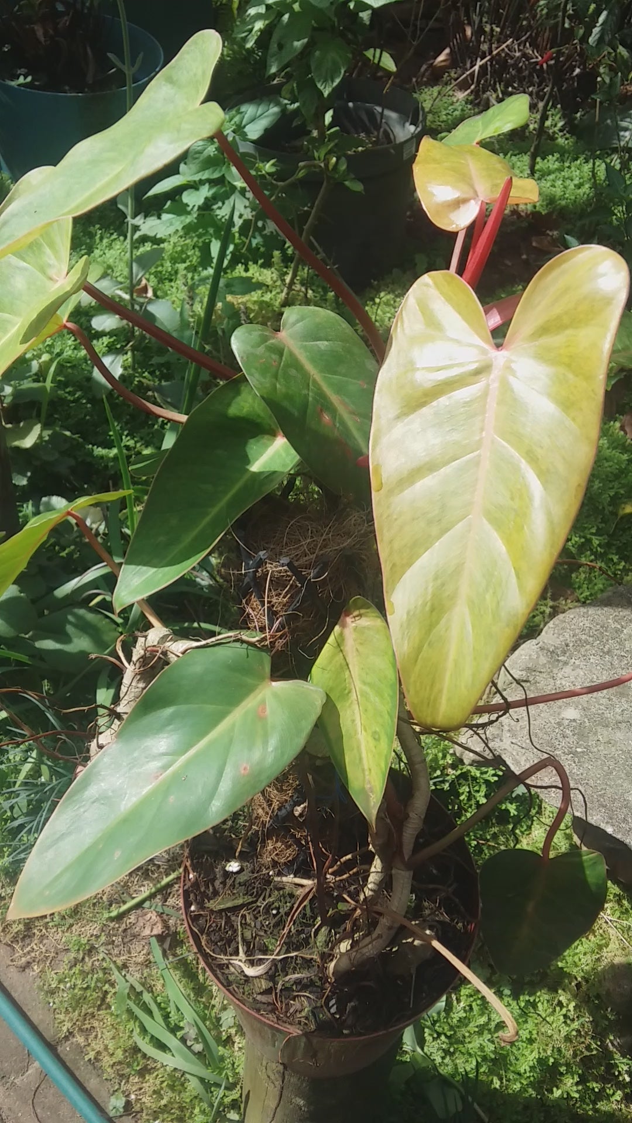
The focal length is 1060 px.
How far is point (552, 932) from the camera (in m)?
0.886
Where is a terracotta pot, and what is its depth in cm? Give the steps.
Position in the image: (320, 1043)
Endpoints: (256, 1048), (478, 913)
Apparent size = sqrt((478 - 256)^2 + (1048 - 913)^2) = 260 px
Real size: about 23.2 cm
Distance = focal length * real size / apparent size = 1060 * 23.2 / 260 = 94.6 cm
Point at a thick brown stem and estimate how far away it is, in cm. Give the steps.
Position in the image: (397, 870)
Endpoints: (361, 965), (404, 711)
Apparent size = sqrt((404 - 361)^2 + (965 - 711)^2) = 258 px
Real size: about 21.7 cm
Distance = focal length * real size / apparent size = 1060 * 21.7 / 258 = 89.2 cm
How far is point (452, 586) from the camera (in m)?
0.586
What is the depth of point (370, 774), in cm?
71.9
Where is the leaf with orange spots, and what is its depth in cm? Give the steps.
Position in the image: (170, 772)
Endpoints: (10, 911), (289, 679)
Apparent size = sqrt((289 - 10)^2 + (911 - 679)^2) = 363 px
Real size: about 24.6 cm
Distance = focal length * real size / apparent size = 1060 * 24.6 / 363 = 71.8 cm
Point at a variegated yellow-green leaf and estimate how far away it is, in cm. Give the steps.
Position in the image: (485, 465)
Endpoints: (421, 721), (569, 250)
Apparent size = sqrt((569 - 421)^2 + (721 - 250)^2) = 494 px
Real size: about 28.4 cm
Distance = focal length * real size / apparent size = 1060 * 28.4 / 494 = 60.9 cm
